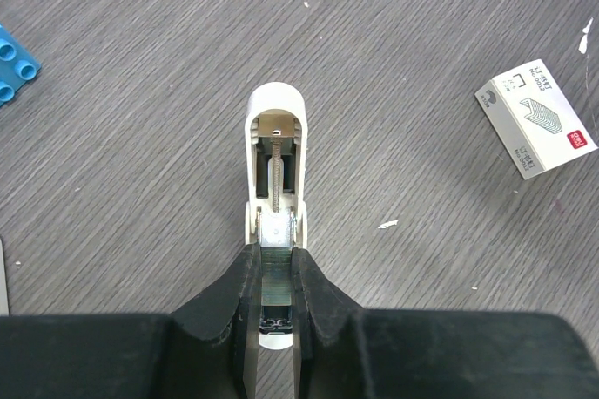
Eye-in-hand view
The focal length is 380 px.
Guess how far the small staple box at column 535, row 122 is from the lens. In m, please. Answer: roughly 0.185 meters
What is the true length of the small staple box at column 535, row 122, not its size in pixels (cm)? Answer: roughly 5.3 centimeters
